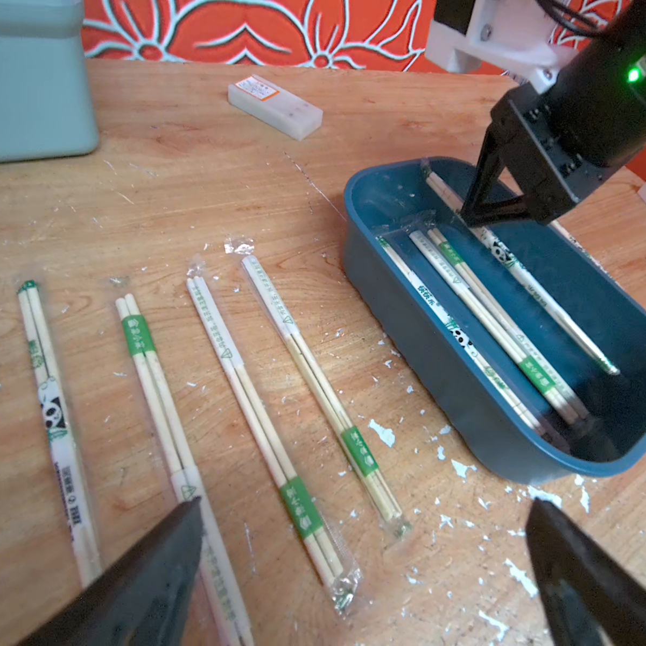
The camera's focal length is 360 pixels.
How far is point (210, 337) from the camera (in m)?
0.233
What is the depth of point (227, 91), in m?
0.403
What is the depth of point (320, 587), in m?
0.176
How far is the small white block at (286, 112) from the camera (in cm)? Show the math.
Real span ≈ 10.2 cm
Edges: (233, 83), (316, 128)
Apparent span = √((316 - 233)² + (128 - 83)²) = 94 px
Distance from the camera = focal length · real span / apparent span = 360 · 10.2 / 94 = 39.1 cm
